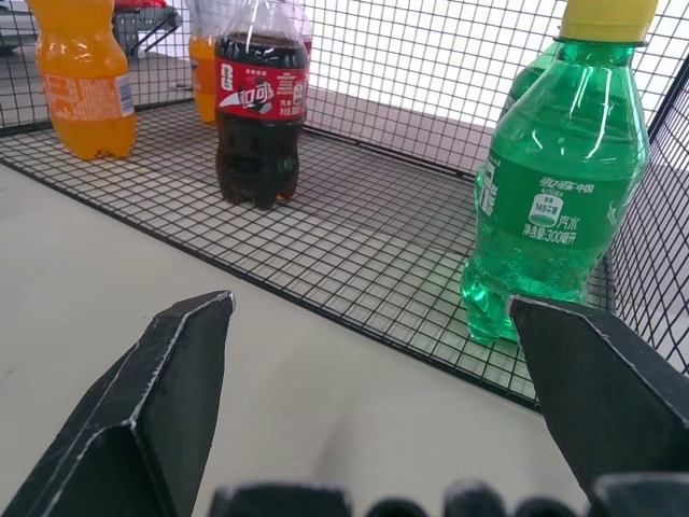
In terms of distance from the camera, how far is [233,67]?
0.889 feet

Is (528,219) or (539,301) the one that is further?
(528,219)

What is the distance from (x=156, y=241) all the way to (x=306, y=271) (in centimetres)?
9.7

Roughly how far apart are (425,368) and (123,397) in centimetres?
16.6

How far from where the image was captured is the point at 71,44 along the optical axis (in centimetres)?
30.4

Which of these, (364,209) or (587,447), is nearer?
(587,447)

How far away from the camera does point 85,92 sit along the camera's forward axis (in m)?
0.32

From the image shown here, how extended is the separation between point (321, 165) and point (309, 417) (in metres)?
0.29

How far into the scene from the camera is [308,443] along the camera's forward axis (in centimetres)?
16.5

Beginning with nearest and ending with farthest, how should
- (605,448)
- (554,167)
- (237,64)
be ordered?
1. (605,448)
2. (554,167)
3. (237,64)

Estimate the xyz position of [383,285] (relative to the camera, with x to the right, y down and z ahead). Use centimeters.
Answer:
(2.7, 1.7, 26.0)

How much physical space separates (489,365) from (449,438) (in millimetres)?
53

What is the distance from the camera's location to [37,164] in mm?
338

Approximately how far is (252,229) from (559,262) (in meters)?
0.19

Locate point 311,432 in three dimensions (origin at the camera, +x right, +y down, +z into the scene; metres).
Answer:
(-0.011, 0.069, 0.170)

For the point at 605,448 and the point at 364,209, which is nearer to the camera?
the point at 605,448

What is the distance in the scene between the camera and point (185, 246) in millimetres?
264

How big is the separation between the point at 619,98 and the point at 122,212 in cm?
29.0

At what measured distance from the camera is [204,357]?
3.22 inches

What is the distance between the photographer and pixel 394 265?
281mm

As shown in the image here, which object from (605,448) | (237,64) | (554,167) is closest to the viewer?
(605,448)

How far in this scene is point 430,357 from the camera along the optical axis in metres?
0.21

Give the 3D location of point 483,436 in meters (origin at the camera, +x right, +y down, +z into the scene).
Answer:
(0.060, 0.075, 0.178)
